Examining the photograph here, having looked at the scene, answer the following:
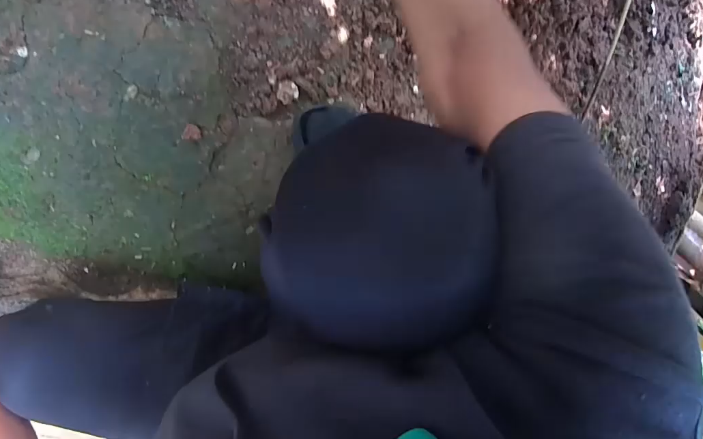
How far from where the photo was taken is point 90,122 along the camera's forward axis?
369mm

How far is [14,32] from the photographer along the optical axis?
28.6 cm

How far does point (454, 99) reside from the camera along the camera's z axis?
0.24 metres

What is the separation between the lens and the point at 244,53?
1.460 ft

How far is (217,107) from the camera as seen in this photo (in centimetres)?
44.2

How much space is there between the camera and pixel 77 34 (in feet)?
1.04

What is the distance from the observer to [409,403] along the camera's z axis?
0.16 metres

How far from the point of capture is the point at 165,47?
1.229ft

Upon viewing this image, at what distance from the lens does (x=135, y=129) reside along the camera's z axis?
399mm
